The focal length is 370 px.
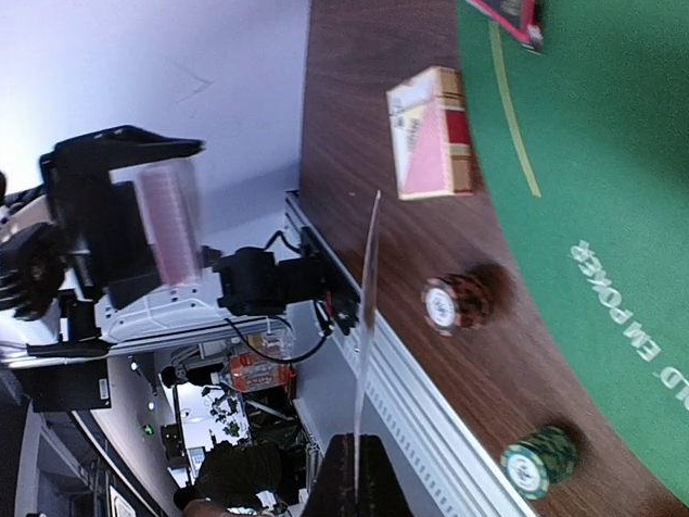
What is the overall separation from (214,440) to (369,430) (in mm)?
3480

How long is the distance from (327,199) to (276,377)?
0.57m

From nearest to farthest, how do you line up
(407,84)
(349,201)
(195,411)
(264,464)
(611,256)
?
(611,256) < (407,84) < (349,201) < (264,464) < (195,411)

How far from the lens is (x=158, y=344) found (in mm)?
692

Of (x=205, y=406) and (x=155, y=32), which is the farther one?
(x=205, y=406)

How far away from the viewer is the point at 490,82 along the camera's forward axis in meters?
0.20

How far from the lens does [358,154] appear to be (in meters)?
0.39

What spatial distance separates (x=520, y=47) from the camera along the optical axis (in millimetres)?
174

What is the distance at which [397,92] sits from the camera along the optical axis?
268mm

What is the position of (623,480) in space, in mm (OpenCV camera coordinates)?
(159, 127, 141)

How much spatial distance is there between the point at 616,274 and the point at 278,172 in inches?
23.32

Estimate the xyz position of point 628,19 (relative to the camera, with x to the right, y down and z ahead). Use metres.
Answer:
(0.131, -0.111, 0.109)

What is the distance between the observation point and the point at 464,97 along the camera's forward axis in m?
0.23

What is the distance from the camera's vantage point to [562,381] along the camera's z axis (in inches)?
7.37

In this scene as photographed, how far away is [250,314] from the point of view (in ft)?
1.55

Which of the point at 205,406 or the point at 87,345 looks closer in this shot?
the point at 87,345

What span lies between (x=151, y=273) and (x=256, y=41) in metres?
0.47

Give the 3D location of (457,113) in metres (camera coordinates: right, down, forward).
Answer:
(0.077, -0.099, 0.231)

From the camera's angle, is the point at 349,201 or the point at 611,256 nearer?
the point at 611,256

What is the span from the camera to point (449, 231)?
0.27 m

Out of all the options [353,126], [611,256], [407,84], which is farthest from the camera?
[353,126]

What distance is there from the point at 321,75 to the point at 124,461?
513.8 centimetres

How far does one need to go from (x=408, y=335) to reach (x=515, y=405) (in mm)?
143
